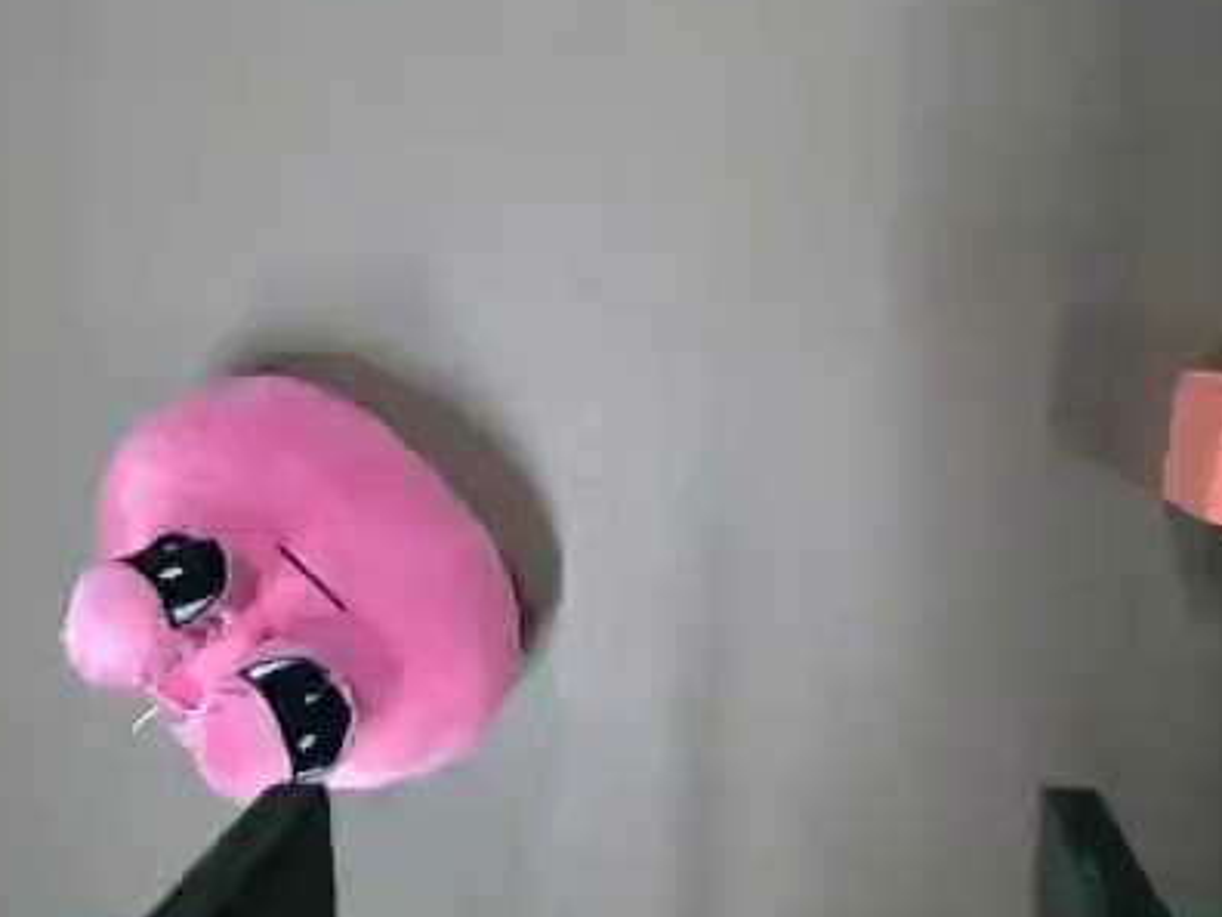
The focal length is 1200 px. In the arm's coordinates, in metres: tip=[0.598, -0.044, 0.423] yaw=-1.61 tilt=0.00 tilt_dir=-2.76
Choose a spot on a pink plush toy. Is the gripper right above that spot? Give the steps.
Pink plush toy: pixel (294, 622)
Spot straight below the gripper: (751, 408)
Gap right in the image ≈ -0.169 m
Gap up in the image ≈ -0.063 m
Image right, in the arm's axes = (cos(yaw), sin(yaw)) = (cos(-1.61), sin(-1.61)) = (-0.039, -0.999)
Image up, in the arm's axes = (-sin(yaw), cos(yaw)) = (0.999, -0.039)
Move = gap right * image right + gap up * image up = -0.169 * (-0.039, -0.999) + (-0.063) * (0.999, -0.039) = (-0.056, 0.171) m
Target = tip + move = (0.598, -0.044) + (-0.056, 0.171) = (0.542, 0.127) m
Distance to move = sqrt((-0.056)^2 + 0.171^2) = 0.180 m
Lined up (within 0.02 m)? 0.180 >= 0.02, so no
